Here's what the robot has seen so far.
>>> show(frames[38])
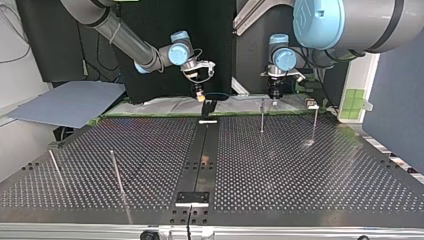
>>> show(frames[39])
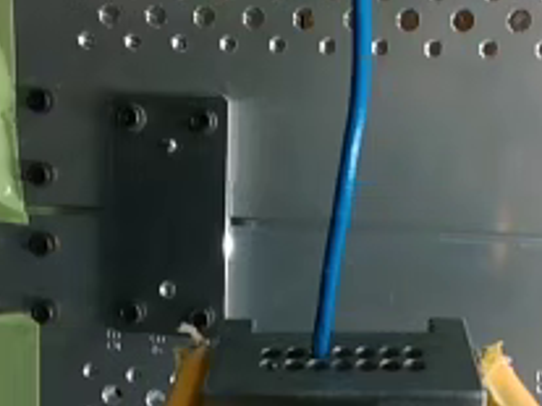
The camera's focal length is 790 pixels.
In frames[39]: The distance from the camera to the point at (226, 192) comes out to 318 mm.
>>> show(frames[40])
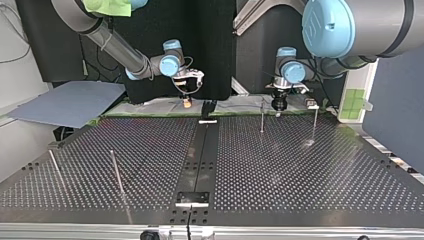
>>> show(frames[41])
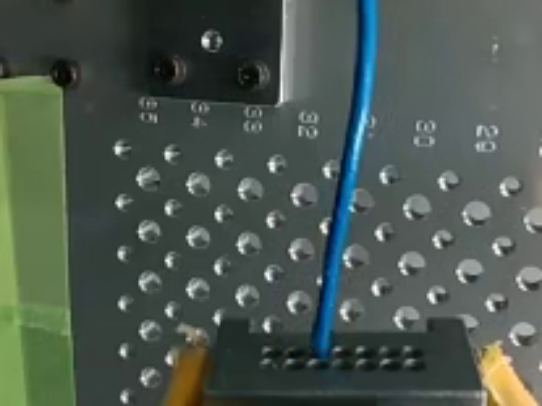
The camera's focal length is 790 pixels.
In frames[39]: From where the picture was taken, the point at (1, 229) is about 350 mm away.
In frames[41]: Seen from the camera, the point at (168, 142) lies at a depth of 290 mm.
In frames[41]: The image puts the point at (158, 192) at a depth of 295 mm.
